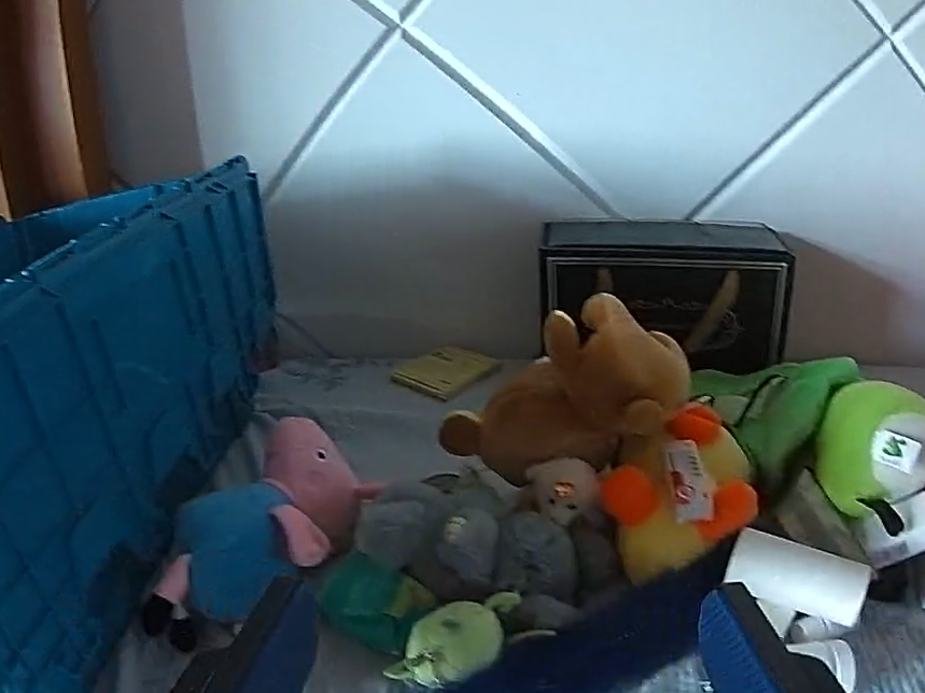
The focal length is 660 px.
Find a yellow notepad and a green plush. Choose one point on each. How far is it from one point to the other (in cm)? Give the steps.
Yellow notepad: pixel (446, 372), depth ≈ 82.5 cm
Green plush: pixel (860, 432), depth ≈ 46.1 cm
Offset in the image plane ≈ 35.4 cm
Depth offset = 82.5 − 46.1 = 36.4 cm
Straight-line distance = √(offset in the image plane² + depth offset²) = √(35.4² + 36.4²) = 50.8 cm
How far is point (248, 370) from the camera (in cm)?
64.1
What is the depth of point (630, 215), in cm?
78.3
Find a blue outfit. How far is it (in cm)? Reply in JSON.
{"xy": [257, 518], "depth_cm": 47.6}
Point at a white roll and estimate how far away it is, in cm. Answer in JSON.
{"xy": [796, 571], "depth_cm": 41.8}
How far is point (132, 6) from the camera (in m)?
0.679
